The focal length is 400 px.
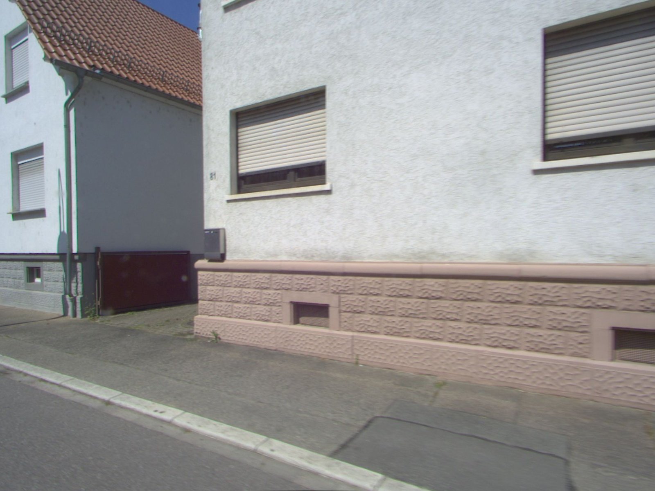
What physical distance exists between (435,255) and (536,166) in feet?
4.35

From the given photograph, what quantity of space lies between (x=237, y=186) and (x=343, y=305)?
8.46ft

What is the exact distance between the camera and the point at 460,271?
14.7 ft

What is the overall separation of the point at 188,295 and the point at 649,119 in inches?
385

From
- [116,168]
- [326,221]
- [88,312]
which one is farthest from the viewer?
[116,168]

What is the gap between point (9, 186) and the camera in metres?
10.1

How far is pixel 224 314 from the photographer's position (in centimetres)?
626

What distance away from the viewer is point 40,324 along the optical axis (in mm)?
7702

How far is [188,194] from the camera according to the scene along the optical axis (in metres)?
10.8

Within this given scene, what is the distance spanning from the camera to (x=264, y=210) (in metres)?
5.93

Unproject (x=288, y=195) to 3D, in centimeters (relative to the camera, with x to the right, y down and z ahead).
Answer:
(-56, -68, 571)

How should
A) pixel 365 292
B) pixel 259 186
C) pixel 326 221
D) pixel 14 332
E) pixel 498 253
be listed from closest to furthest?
pixel 498 253 → pixel 365 292 → pixel 326 221 → pixel 259 186 → pixel 14 332

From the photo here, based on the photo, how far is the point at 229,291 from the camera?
244 inches

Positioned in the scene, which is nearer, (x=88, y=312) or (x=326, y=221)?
(x=326, y=221)

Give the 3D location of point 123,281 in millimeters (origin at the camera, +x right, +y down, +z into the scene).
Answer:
(-4722, 794, 9042)

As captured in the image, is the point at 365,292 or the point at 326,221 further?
the point at 326,221

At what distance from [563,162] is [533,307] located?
140cm

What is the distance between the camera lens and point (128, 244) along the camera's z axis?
9.31 m

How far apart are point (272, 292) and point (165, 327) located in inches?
117

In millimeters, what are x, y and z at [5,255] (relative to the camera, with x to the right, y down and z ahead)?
(-8552, 262, 10277)

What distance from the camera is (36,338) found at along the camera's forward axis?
6.61m

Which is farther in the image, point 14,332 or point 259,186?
point 14,332

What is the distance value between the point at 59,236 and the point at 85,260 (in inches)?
39.7
